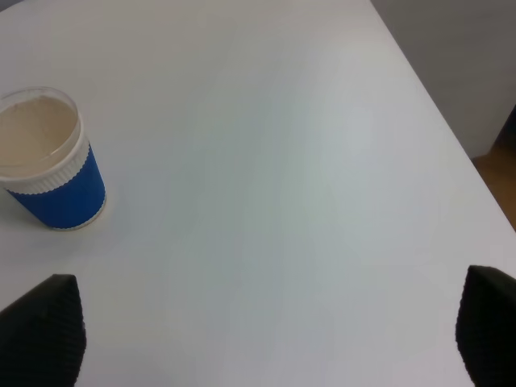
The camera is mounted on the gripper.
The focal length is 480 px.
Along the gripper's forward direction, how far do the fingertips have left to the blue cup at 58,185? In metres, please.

0.228

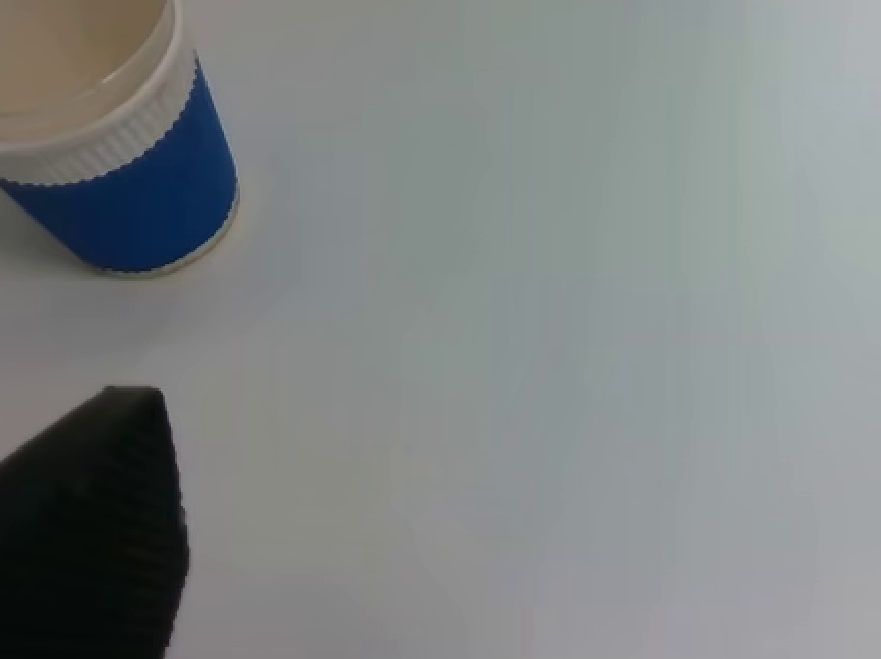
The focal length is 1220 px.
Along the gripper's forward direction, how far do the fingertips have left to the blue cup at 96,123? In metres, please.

0.217

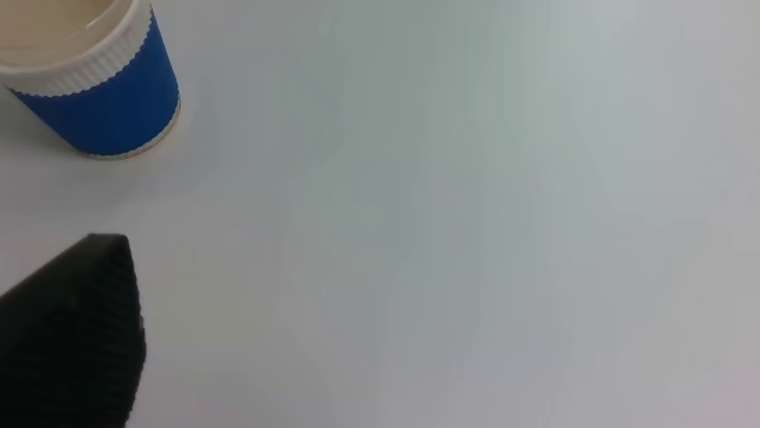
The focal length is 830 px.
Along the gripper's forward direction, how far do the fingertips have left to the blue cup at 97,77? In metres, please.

0.228

